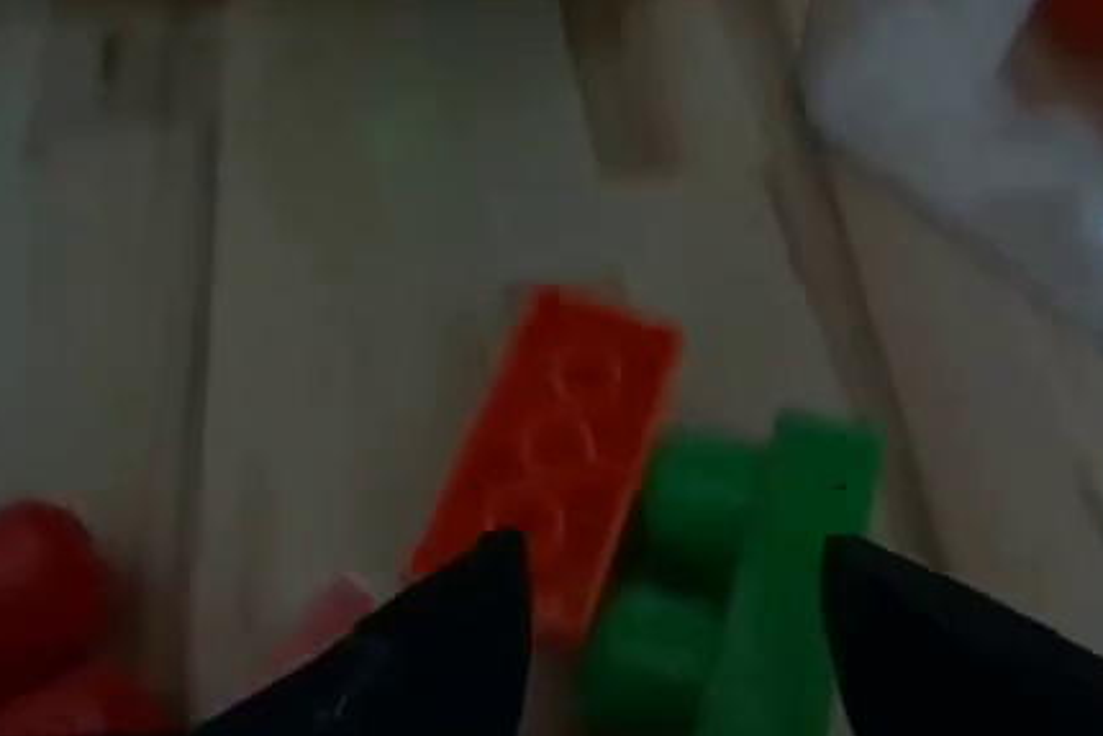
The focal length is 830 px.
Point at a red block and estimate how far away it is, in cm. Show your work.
Pixel: (552, 460)
Edges: (469, 431), (632, 494)
Span in the image = sqrt((632 - 469)^2 + (494 - 431)^2) = 175 px
True span ≈ 3.2 cm
Distance from the camera = focal length * true span / span in the image = 830 * 3.2 / 175 = 15.2 cm
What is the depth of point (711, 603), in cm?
14.2
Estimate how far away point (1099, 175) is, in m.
0.222
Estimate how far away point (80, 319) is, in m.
0.176
